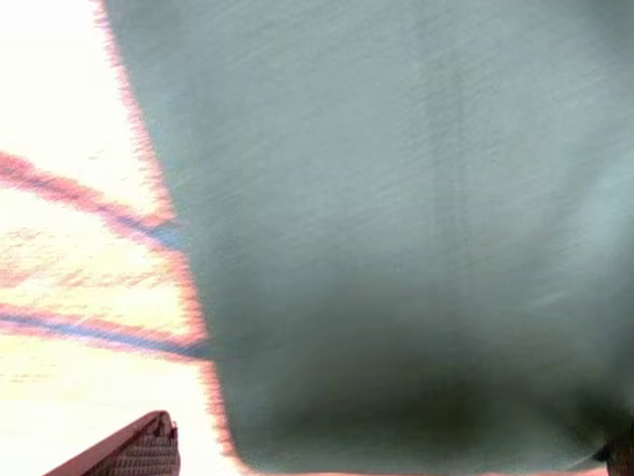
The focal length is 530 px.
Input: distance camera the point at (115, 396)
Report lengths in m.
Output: About 0.126m
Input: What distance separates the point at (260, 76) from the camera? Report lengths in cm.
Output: About 8.1cm
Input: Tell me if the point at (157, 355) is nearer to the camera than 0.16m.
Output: Yep
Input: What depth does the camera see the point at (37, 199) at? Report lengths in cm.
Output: About 10.2cm
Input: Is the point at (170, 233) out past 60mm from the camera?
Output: Yep
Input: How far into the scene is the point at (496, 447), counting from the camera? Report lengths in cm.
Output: About 11.0cm
